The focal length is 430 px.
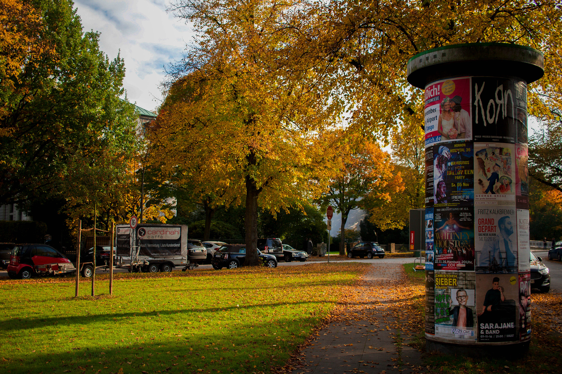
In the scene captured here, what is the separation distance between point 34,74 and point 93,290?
53.6 feet

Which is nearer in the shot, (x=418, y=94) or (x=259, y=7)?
(x=418, y=94)

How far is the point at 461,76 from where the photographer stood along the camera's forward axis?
19.9 feet

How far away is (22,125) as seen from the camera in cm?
2391

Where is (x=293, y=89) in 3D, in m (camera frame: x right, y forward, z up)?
(0.37, 12.89, 2.92)

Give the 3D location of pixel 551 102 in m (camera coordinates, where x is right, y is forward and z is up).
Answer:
(7.59, 12.08, 2.38)

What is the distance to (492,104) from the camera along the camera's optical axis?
19.6 feet

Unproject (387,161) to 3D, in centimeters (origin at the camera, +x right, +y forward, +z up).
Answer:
(997, 4031, 239)

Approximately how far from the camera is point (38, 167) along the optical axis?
23188 mm

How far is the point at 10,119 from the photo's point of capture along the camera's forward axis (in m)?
23.7

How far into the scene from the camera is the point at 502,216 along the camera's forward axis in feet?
19.2

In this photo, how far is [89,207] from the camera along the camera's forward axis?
2572cm

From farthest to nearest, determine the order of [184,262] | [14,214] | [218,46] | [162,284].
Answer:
[14,214], [184,262], [218,46], [162,284]

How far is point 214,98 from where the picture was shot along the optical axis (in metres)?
20.2

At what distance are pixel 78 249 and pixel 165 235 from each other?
10.9 m

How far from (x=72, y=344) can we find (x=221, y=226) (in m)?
37.6

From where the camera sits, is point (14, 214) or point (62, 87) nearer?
point (62, 87)

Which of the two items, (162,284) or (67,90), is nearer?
(162,284)

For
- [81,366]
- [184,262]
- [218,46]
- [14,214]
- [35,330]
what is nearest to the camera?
[81,366]

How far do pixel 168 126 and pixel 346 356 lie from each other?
702 inches

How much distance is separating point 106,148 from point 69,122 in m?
2.47

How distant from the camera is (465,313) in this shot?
5.80m

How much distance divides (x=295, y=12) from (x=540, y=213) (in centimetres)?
6631
